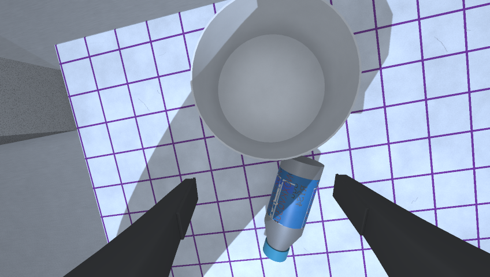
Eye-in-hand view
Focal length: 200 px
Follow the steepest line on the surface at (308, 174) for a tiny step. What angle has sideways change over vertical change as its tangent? 80 deg
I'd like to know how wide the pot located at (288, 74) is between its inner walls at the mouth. 5.2 inches
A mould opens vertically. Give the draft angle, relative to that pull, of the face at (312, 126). 4 deg
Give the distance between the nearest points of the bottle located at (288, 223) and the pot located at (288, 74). 0.4 inches
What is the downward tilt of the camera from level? 81 deg
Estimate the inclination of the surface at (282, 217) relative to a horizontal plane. 21 deg
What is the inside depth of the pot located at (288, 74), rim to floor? 3.1 inches
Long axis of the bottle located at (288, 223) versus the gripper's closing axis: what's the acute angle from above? 74 deg
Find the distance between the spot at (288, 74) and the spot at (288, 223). 6.6 inches
